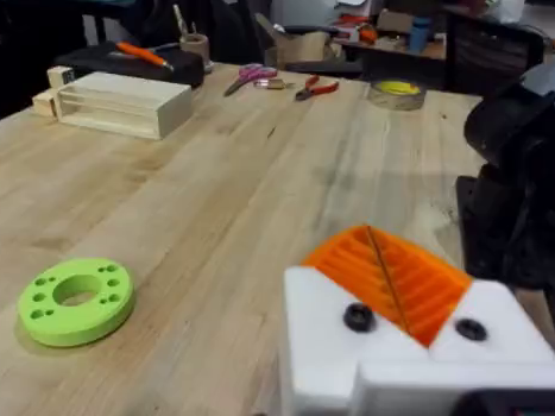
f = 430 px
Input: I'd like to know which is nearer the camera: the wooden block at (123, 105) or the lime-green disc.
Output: The lime-green disc.
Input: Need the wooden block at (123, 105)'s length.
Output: 210 millimeters.
